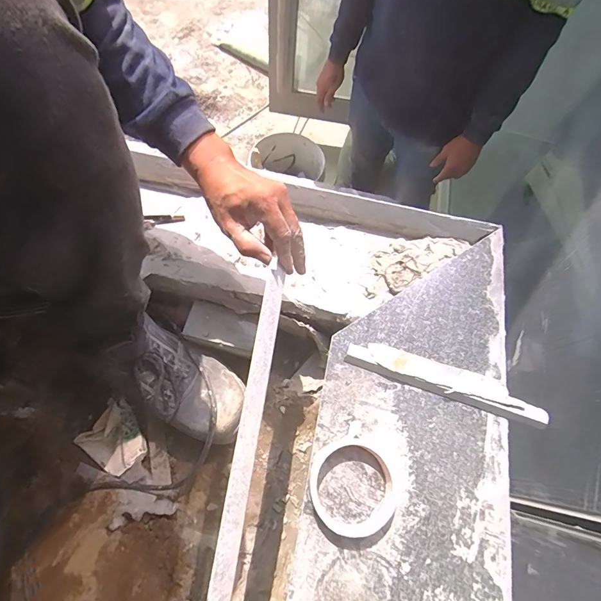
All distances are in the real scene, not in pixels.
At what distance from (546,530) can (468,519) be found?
1.272 ft

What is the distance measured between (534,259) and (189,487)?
4.538ft

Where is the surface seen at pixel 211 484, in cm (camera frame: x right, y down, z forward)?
(-12.4, 25.7, 49.5)

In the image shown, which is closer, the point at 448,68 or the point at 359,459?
the point at 359,459

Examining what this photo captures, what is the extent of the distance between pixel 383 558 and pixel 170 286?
40.6cm

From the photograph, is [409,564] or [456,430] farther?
[456,430]

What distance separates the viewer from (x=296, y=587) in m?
0.339

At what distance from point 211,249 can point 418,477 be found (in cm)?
39.0

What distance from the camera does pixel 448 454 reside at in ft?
1.287

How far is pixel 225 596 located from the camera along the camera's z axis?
289 mm

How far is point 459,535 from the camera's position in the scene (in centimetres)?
36.3

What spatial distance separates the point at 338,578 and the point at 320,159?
1.446 m

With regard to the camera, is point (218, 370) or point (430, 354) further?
point (218, 370)

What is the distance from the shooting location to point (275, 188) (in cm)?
35.5

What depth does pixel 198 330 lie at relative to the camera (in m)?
0.502

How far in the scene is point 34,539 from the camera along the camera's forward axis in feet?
1.460

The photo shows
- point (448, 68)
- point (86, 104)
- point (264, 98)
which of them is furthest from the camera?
point (264, 98)

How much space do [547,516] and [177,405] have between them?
65.2cm

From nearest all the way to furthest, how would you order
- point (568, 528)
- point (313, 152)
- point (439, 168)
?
point (568, 528), point (439, 168), point (313, 152)

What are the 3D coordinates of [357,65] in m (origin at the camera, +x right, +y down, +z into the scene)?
(0.161, -0.668, 1.016)

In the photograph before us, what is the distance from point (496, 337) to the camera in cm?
44.9

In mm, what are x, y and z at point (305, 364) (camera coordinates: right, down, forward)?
(7, 98, 546)

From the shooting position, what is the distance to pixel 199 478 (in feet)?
1.640
